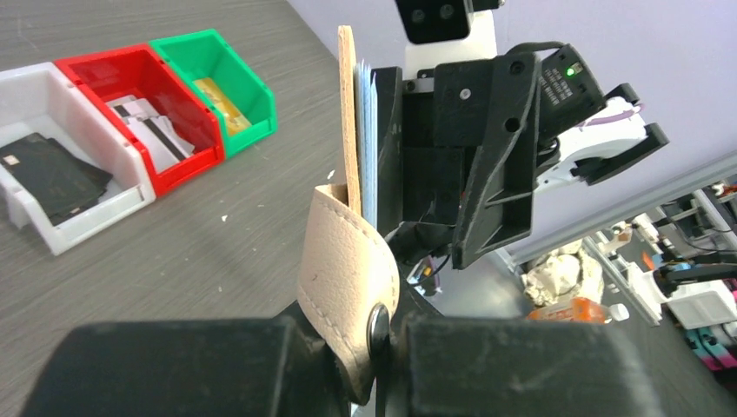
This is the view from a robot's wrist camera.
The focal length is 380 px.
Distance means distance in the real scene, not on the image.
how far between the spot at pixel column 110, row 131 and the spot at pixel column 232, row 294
9.6 inches
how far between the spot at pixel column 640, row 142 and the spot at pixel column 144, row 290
24.5 inches
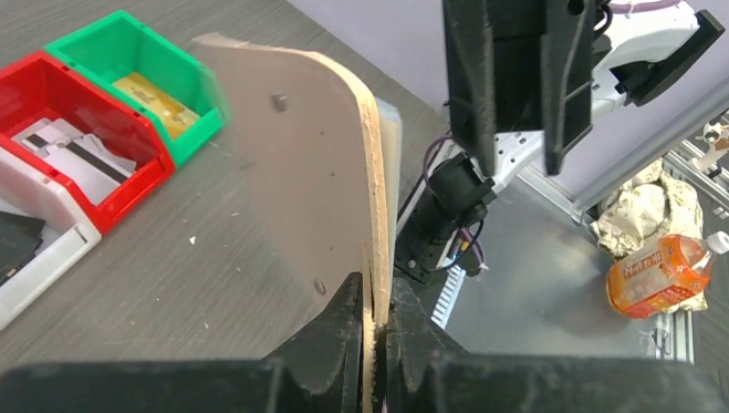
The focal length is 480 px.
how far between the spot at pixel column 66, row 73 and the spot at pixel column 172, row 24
10.2 inches
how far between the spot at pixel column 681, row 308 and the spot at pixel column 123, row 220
37.3 inches
